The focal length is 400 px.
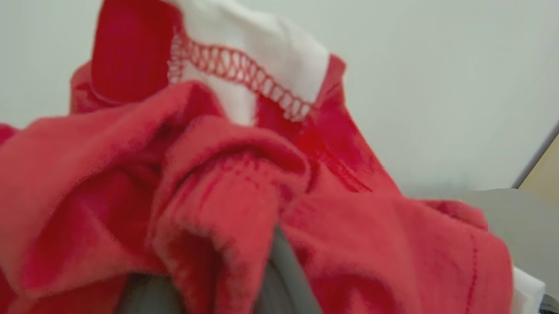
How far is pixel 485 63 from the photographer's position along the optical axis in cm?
103.6

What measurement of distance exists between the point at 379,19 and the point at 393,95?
0.645ft

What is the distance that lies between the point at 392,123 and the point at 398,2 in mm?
284

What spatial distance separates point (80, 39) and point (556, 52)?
1.309m

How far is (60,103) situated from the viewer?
47.9cm

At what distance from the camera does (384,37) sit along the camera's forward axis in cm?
79.1

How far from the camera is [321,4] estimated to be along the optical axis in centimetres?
66.2

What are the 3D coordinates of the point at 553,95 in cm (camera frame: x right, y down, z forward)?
(87.6, -20.2, 141.6)

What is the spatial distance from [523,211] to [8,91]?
3.667 ft

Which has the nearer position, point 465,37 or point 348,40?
point 348,40

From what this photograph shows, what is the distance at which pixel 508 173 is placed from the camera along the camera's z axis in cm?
154.3

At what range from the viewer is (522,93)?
4.113 feet

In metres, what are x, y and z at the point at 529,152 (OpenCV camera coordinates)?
(0.866, -0.017, 1.542)

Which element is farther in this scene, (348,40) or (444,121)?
(444,121)

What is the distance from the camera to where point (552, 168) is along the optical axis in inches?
57.58

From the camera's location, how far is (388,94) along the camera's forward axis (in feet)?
2.914
